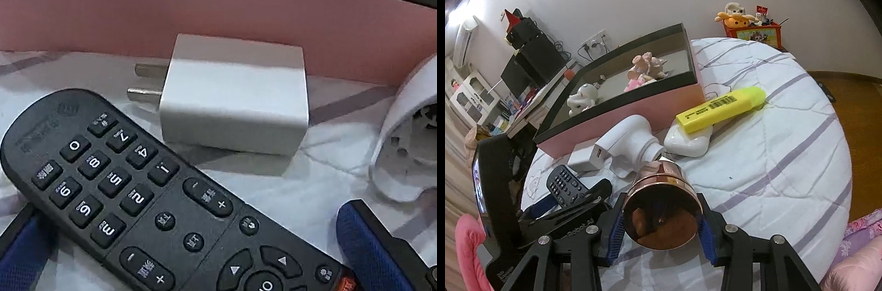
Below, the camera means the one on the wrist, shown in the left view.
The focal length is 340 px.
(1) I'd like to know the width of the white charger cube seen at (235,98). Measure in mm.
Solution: around 49 millimeters
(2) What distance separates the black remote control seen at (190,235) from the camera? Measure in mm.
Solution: around 90 millimeters
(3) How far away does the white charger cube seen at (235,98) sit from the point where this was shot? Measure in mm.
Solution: around 109 millimeters
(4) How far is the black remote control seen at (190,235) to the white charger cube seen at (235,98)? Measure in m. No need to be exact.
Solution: around 0.05 meters
